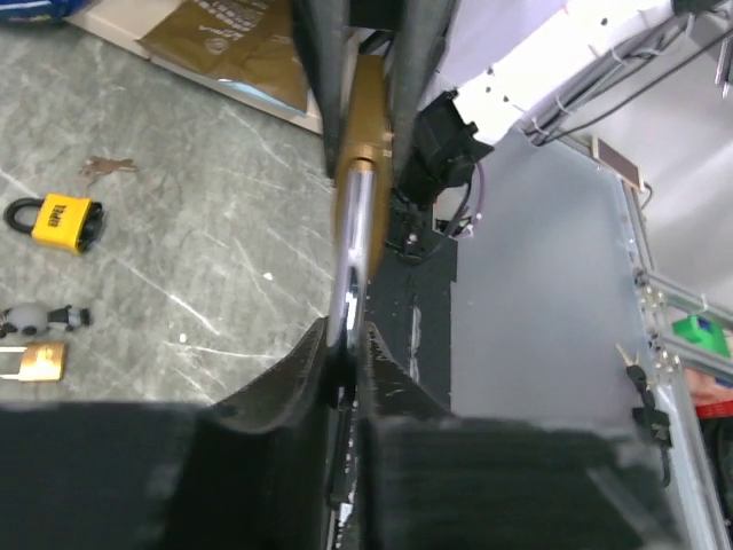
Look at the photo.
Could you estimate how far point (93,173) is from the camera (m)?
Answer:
0.432 m
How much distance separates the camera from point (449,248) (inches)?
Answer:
23.6 in
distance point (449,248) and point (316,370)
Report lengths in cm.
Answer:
51.7 cm
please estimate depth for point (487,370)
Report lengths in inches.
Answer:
21.4 in
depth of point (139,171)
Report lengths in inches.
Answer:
17.9 in
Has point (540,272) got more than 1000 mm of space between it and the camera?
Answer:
No
